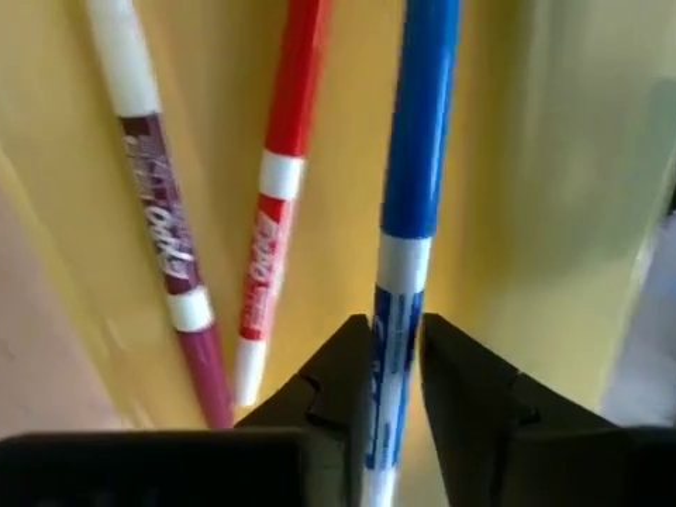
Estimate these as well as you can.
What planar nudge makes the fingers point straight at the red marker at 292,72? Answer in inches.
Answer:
The offset is 1.0 inches to the left and 2.3 inches up.
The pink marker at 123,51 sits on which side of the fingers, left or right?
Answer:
Left for the pink marker at 123,51.
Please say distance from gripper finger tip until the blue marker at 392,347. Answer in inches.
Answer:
Something like 0.7 inches.
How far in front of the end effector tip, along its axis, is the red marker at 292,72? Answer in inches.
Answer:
Still 1.1 inches.
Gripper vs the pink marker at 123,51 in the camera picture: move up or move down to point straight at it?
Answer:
It's up.
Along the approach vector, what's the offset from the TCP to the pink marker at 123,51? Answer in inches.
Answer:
About 0.4 inches, forward only.
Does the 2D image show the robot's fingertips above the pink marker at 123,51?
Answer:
No.
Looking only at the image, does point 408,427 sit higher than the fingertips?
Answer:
No.
